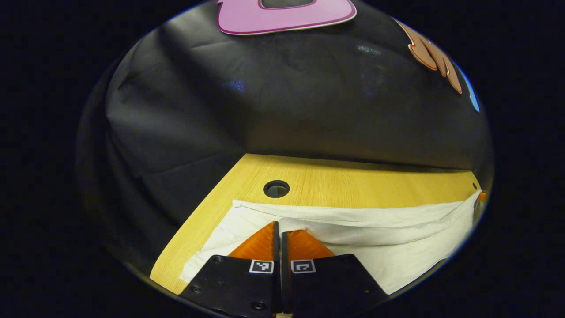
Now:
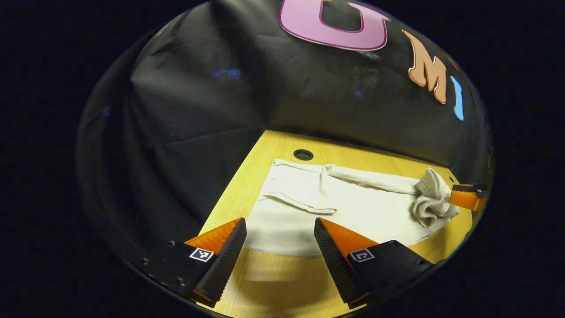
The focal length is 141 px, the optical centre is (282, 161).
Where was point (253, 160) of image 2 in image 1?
[213, 198]
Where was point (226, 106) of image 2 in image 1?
[193, 133]
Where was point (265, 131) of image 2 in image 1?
[244, 156]
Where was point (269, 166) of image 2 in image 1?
[227, 208]
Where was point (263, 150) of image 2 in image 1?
[229, 184]
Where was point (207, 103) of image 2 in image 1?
[174, 133]
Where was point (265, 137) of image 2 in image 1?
[239, 164]
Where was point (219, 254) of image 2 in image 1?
on the gripper
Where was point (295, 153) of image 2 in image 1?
[267, 186]
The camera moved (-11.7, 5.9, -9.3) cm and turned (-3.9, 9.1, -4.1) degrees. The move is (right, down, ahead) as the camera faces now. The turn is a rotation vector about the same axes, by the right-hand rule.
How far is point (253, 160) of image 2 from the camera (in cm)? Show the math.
Match in image 1: (213, 198)
Lens distortion: too large to triangulate
Estimated depth ≈ 32.9 cm
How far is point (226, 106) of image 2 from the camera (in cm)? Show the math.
Match in image 1: (193, 133)
Lens distortion: too large to triangulate
Estimated depth ≈ 36.5 cm
